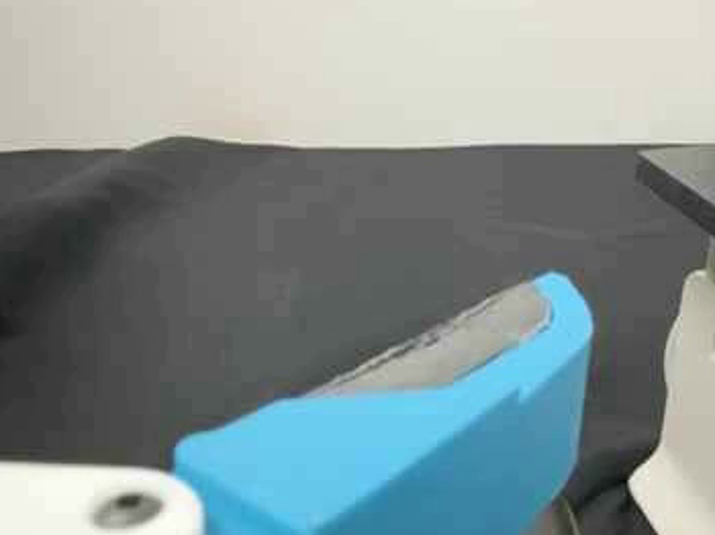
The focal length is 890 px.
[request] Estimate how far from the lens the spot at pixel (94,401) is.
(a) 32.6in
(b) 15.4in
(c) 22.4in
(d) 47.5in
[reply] (c) 22.4in
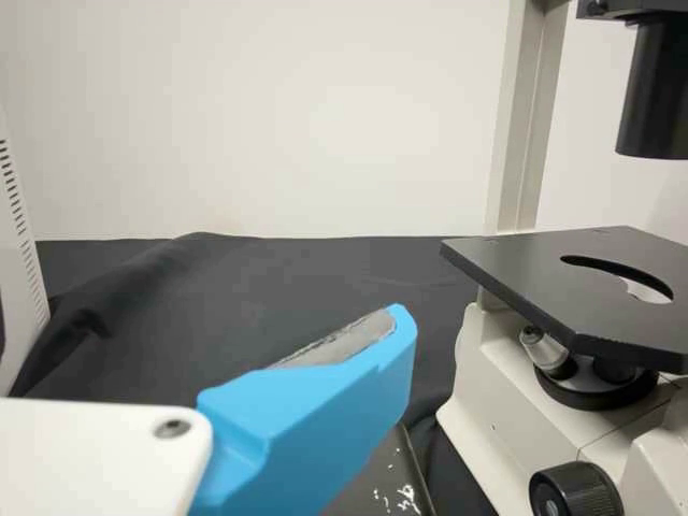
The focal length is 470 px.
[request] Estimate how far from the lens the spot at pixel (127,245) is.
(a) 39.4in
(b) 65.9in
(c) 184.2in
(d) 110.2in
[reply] (a) 39.4in
